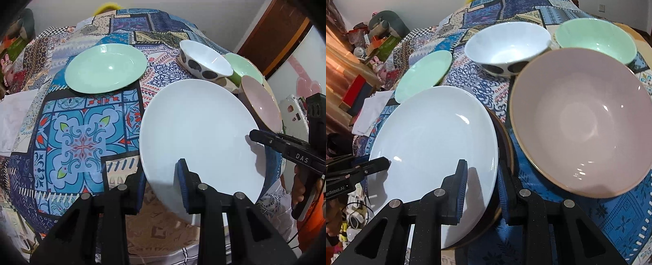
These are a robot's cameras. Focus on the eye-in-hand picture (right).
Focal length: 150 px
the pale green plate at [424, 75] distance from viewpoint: 13.3 in
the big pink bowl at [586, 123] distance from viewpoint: 5.5 in
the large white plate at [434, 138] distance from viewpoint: 6.7 in
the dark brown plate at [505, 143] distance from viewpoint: 5.6 in
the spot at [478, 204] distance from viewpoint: 4.2 in
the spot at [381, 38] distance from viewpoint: 41.8 in
